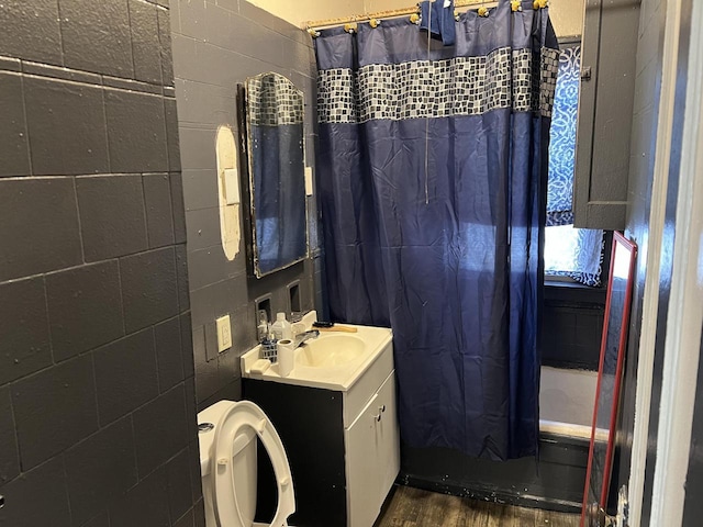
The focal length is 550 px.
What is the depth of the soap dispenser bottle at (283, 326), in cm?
230.1
